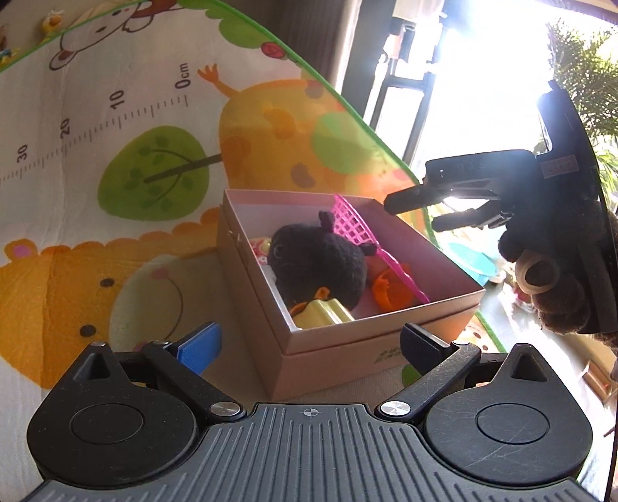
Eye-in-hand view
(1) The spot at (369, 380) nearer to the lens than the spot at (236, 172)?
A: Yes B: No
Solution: A: Yes
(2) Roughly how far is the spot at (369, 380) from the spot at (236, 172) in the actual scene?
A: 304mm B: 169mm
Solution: A: 304mm
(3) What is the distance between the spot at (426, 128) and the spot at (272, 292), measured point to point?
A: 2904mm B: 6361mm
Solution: A: 2904mm
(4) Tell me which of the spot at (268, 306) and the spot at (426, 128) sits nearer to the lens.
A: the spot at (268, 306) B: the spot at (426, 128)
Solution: A: the spot at (268, 306)
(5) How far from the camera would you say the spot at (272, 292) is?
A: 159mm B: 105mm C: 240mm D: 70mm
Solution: A: 159mm
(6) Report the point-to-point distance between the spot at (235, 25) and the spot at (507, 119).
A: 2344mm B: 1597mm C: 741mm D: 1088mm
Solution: A: 2344mm
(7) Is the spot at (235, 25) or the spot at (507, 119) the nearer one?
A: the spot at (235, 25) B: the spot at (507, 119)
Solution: A: the spot at (235, 25)
